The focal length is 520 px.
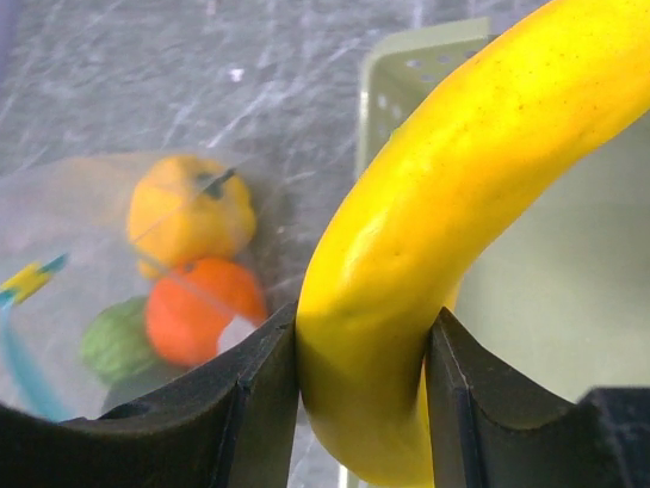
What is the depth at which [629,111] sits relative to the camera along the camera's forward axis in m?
0.10

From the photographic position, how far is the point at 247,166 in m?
0.41

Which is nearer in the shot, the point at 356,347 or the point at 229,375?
the point at 229,375

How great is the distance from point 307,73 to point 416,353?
0.31m

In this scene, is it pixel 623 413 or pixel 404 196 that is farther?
pixel 404 196

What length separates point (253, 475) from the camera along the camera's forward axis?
0.295ft

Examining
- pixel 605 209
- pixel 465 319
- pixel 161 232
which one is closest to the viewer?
pixel 605 209

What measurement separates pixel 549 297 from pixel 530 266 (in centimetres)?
2.1

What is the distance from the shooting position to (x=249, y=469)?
0.287ft

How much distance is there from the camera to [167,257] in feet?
1.09

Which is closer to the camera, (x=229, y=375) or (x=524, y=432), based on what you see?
(x=524, y=432)

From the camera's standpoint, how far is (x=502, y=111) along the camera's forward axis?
0.10 meters

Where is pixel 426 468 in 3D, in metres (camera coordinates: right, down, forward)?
(0.028, 0.063, 0.141)

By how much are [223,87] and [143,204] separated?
139 mm

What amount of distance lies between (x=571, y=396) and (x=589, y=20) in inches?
9.09

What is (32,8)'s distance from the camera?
58.4 cm

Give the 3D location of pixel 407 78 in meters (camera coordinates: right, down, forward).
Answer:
(0.043, -0.087, 0.268)

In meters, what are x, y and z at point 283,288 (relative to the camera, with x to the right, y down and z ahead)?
(-0.029, 0.032, 0.375)

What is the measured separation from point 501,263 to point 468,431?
23.7 cm

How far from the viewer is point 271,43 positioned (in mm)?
408

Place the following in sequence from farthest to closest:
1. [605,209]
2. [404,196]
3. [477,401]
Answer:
[605,209] → [404,196] → [477,401]

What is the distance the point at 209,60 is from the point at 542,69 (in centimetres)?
38.9

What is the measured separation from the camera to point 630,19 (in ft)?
0.29
